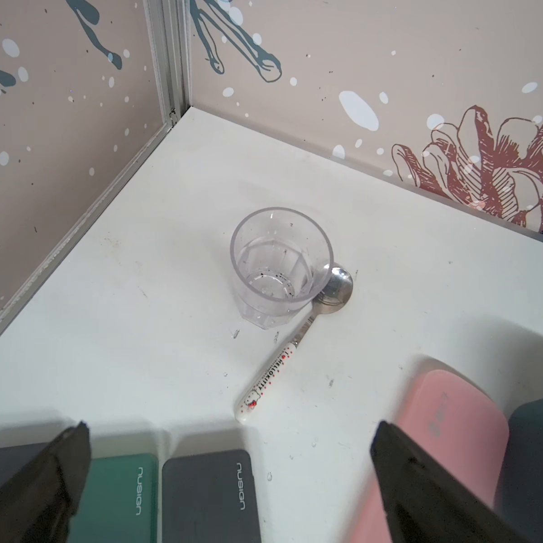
Find the left/right offset of the smooth pink pencil case @ <450, 417> relative to the tips of the gripper. Give it in cm. Digits only. Positive means right. Answer: 18.7
In a straight line, how far is the metal spoon @ <335, 295> from the fingertips, in cm? Digits only. Answer: 23.7
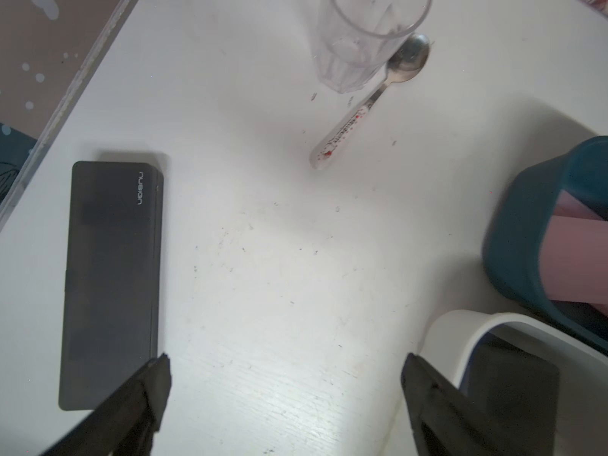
Find the left/right offset of the spoon @ <406, 62> relative to the tips of the gripper. Give it in cm. Digits only. Count right as positive. Answer: 12.6
In a straight line, how far is the dark teal plastic tub @ <583, 174> from the fingertips, in cm? Digits only. Answer: 36.6
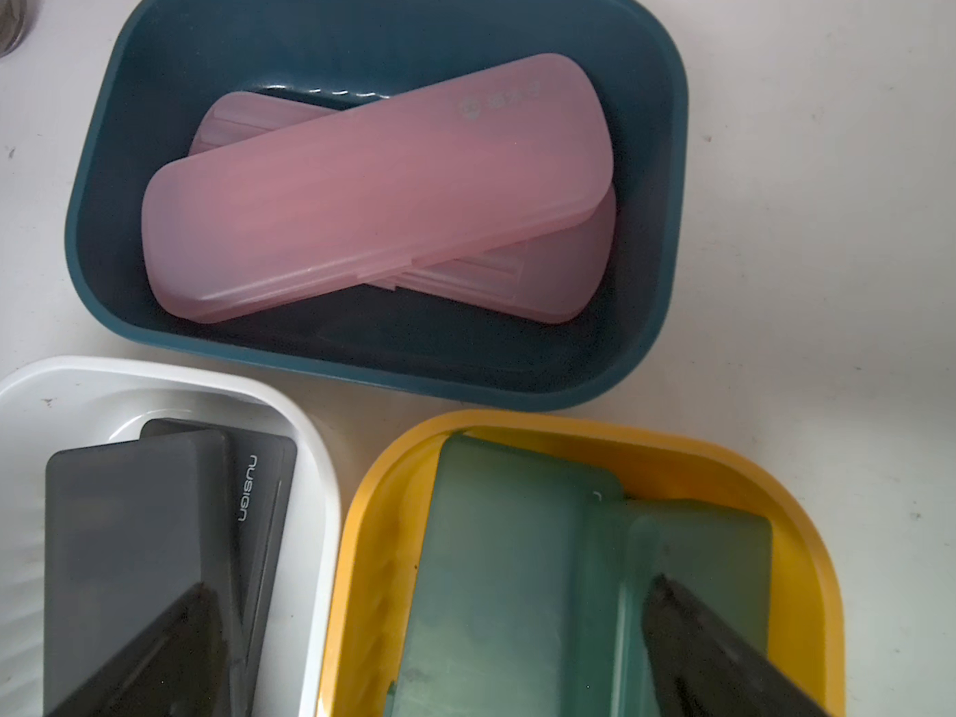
Find the left/right offset of the blue tub @ <336, 35> relative to the tips of the gripper. Give it in cm. Digits only. Use signs: + is right. Answer: -5.2
In a straight line, how far is the yellow tub @ <664, 465> from the fingertips, in cm? Digits only. Answer: 11.2
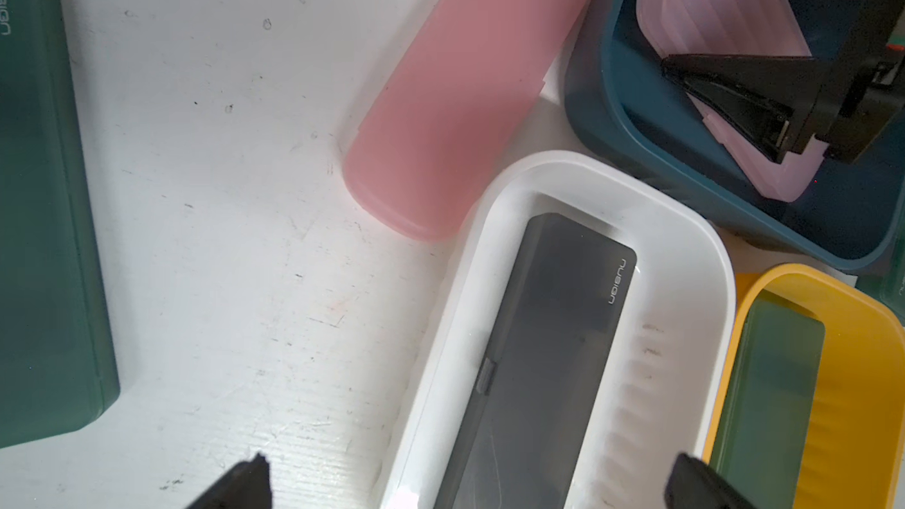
Find the left/right offset of the pink case @ <454, 103> relative to the tips of the gripper. Give it in cm. Digits only. Use signs: + is right. Answer: -0.9
